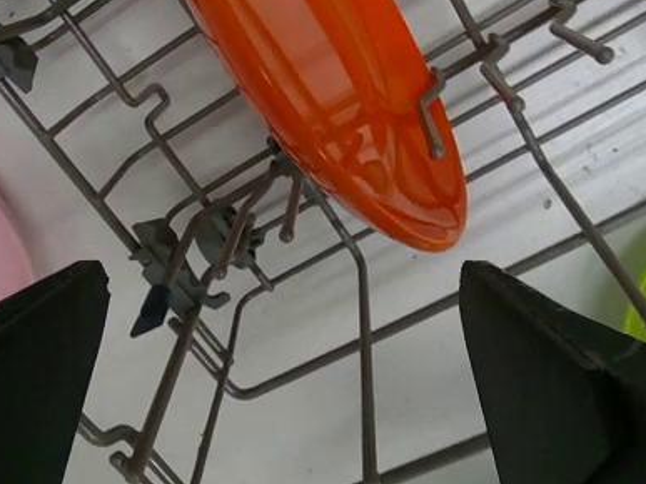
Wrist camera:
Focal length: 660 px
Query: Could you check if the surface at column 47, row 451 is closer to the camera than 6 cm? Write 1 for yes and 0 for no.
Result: 0
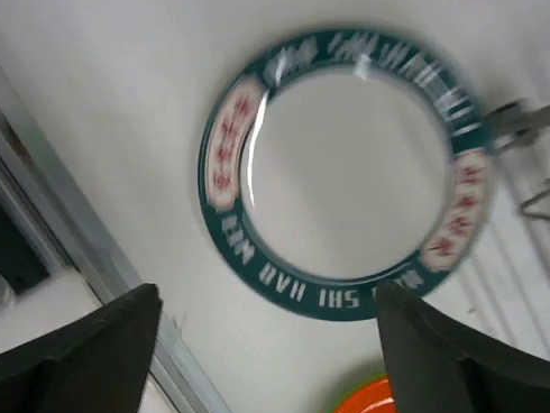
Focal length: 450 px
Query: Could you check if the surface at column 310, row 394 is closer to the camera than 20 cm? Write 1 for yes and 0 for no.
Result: 0
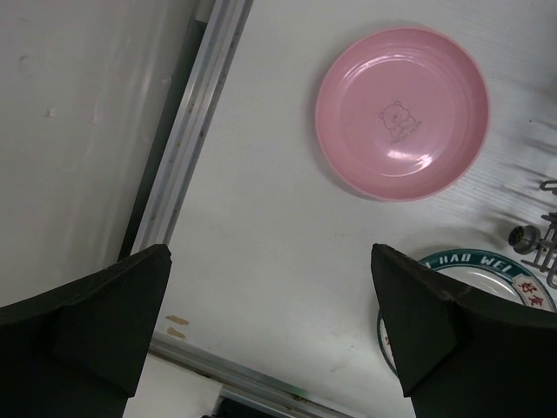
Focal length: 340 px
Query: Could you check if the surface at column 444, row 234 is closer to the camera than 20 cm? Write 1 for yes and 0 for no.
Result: 0
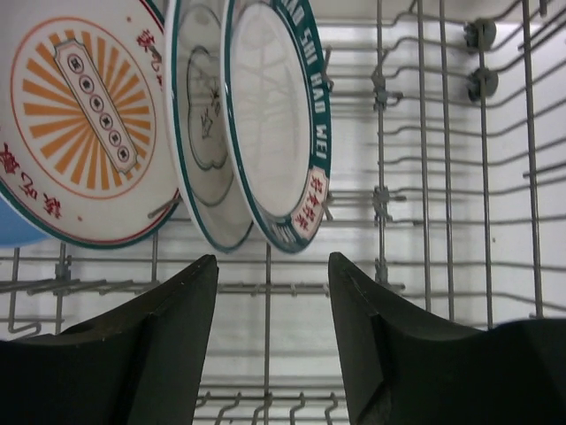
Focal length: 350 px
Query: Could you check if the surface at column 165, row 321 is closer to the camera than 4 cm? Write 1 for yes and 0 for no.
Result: 0
